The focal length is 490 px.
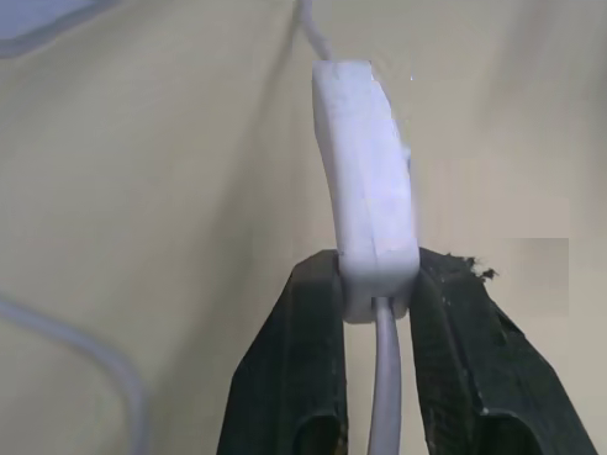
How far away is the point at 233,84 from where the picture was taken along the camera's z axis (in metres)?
0.22

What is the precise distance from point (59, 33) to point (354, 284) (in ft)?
0.64

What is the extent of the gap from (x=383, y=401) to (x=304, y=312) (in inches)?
0.86

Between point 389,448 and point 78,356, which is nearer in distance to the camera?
point 389,448

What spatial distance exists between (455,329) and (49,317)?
0.14 meters

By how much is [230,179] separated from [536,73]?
20.1cm

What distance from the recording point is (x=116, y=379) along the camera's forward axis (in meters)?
0.16

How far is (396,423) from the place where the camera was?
8.0cm

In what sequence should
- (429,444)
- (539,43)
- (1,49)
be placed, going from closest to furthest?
(429,444) < (1,49) < (539,43)

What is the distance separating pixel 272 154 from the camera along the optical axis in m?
0.21

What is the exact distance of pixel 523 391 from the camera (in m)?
0.06

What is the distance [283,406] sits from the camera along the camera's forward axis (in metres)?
0.06

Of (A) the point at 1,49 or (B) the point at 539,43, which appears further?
(B) the point at 539,43

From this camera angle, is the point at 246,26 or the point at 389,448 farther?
the point at 246,26

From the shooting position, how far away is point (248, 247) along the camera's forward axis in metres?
0.19

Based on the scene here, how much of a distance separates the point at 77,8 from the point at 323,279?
0.668 ft

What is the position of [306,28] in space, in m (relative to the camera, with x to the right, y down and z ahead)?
(0.002, -0.102, 0.248)

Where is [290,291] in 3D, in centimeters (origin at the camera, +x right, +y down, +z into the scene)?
(-0.2, 1.0, 7.9)

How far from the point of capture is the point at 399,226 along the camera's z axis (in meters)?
0.09

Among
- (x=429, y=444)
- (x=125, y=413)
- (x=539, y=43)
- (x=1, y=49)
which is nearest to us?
(x=429, y=444)

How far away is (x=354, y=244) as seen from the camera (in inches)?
3.39

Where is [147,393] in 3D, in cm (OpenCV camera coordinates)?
(-4.8, 5.2, 15.4)
